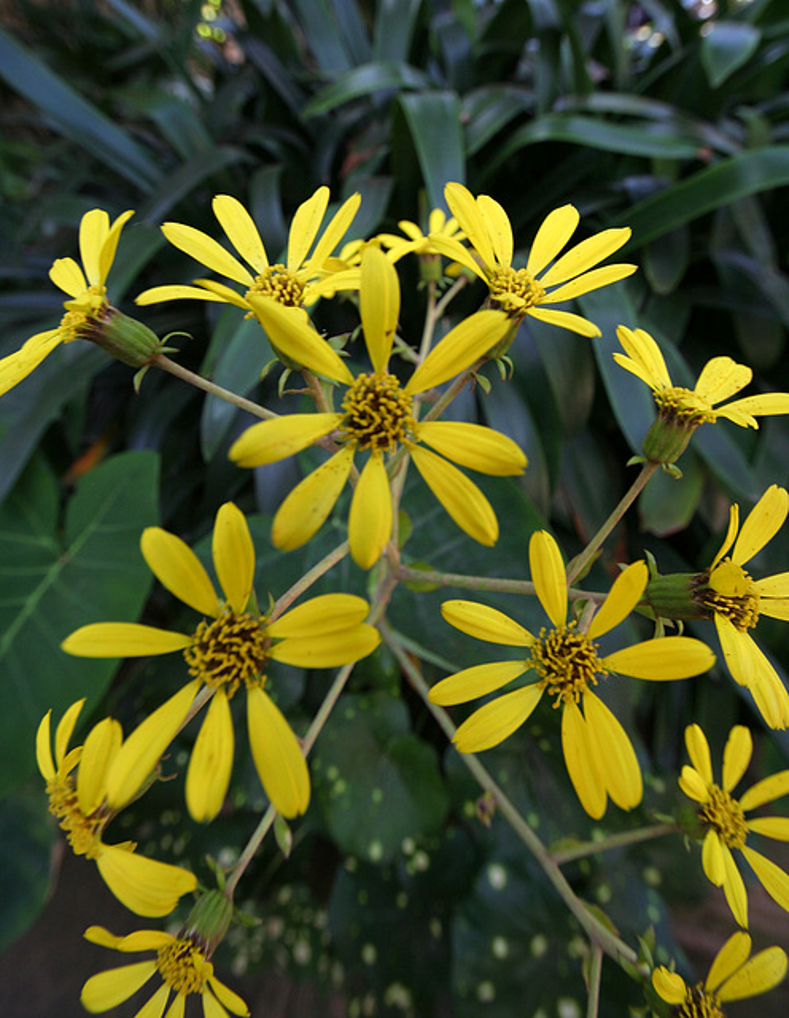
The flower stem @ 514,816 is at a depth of 13 cm.
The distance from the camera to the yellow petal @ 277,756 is 10 cm.
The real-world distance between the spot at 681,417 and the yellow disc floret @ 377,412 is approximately 6 cm.
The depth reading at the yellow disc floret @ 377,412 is 11 cm.
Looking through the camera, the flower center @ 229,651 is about 11 cm away.
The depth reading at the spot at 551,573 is 11 cm.
